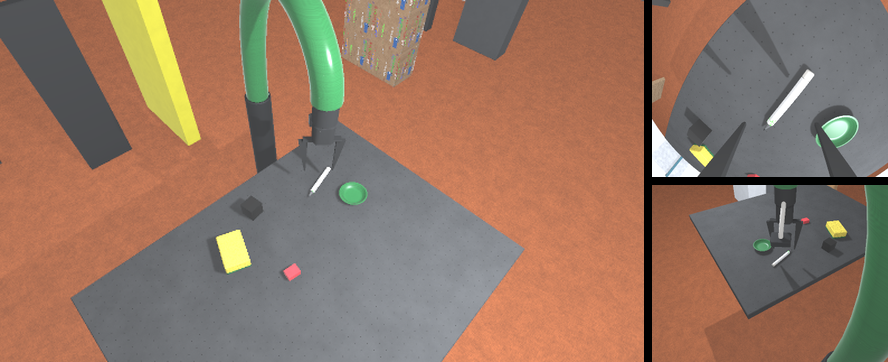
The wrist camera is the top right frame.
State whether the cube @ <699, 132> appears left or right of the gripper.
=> left
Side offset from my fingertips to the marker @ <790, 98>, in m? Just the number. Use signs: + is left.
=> -0.013
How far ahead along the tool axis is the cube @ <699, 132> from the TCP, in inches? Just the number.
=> 1.4
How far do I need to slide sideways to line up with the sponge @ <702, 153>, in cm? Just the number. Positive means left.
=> 20.6
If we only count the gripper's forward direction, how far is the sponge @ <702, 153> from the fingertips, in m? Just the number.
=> 0.037
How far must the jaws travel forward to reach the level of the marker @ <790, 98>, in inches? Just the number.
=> 1.6
